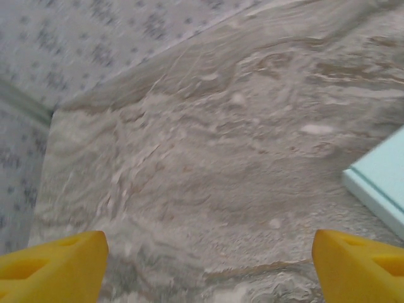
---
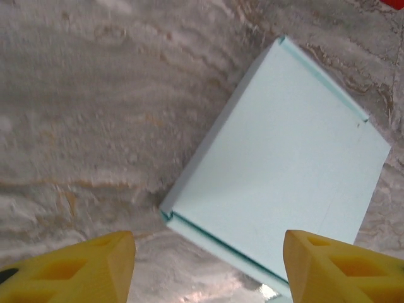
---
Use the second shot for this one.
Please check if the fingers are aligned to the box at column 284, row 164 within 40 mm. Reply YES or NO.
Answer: NO
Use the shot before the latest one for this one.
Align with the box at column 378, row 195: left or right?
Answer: right
